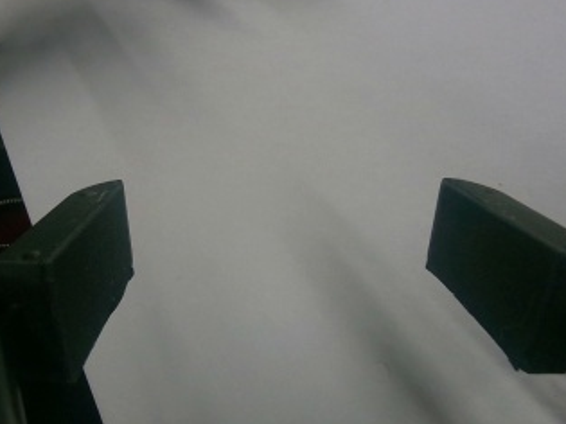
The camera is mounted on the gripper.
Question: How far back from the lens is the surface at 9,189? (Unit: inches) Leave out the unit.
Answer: 9.5

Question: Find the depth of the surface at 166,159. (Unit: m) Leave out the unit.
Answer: 0.217

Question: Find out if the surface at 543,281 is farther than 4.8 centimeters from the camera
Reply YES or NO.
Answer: YES

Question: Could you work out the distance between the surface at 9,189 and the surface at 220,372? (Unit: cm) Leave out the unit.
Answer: 19.4

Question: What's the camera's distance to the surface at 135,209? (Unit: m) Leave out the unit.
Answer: 0.205

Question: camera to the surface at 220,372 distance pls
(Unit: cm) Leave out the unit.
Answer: 15.5

